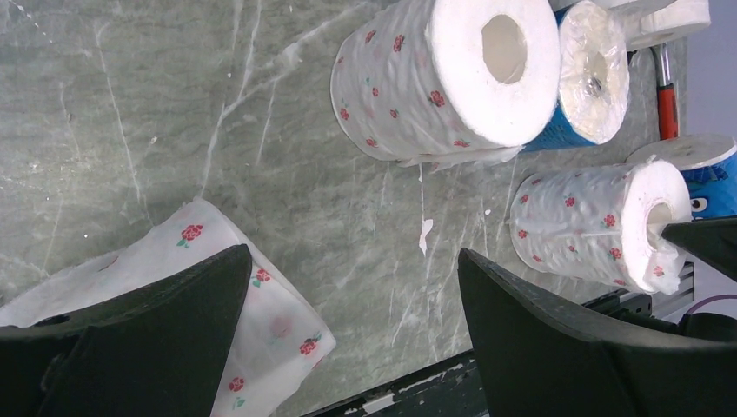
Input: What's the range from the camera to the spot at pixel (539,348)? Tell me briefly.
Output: Seen from the camera, the spot at pixel (539,348) lies at a depth of 3.2 in.
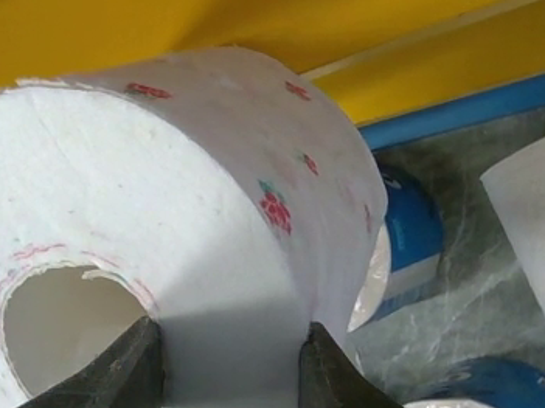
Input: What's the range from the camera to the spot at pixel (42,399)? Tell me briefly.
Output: Seen from the camera, the spot at pixel (42,399) lies at a depth of 3.7 in.
